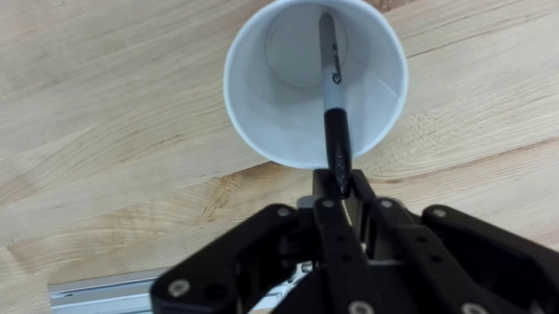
<question>depth from camera for the surface at x=103, y=210
Answer in metres. Digits only.</question>
<answer>0.325</answer>
<question>What's the camera depth reading for the surface at x=11, y=257? Answer in metres. Digits only.</question>
<answer>0.356</answer>
<question>From where this photo was taken, how far away is the surface at x=94, y=274? Answer in metres. Digits only.</question>
<answer>0.358</answer>
<question>Distance of the surface at x=521, y=57 from the lens? Answer in metres. Digits only.</question>
<answer>0.247</answer>
<question>Quick one: the surface at x=340, y=267 nearer the lens than the surface at x=535, y=104? True or false?</question>
<answer>True</answer>
